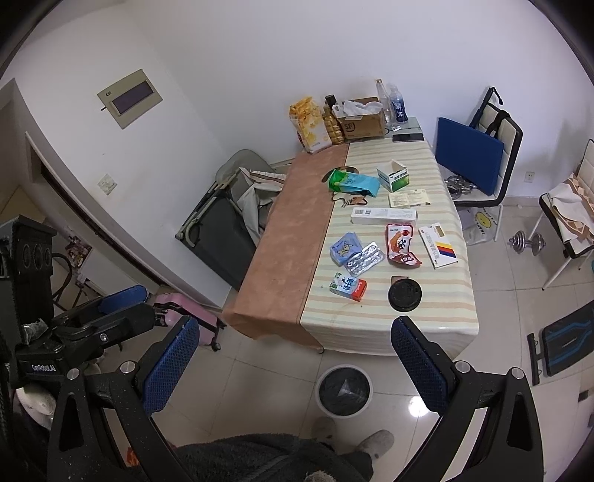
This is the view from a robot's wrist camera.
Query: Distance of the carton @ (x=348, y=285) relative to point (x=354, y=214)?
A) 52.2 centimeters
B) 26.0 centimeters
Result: B
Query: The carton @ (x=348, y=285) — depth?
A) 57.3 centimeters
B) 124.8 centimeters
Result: A
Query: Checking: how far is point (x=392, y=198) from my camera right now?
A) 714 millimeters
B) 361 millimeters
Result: A
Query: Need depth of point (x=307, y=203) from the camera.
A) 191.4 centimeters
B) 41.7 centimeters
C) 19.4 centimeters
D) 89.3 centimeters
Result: D
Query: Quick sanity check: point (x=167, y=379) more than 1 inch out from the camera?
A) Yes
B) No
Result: A
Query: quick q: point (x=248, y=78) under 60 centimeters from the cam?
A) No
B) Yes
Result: A
